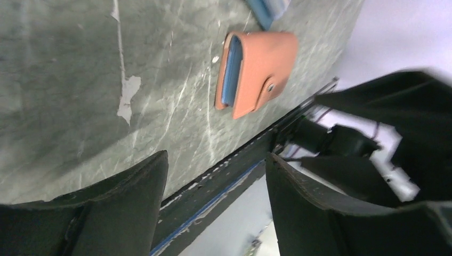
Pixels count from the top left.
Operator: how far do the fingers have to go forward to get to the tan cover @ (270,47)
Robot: 117 millimeters
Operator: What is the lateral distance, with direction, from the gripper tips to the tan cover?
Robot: Right 48 millimeters
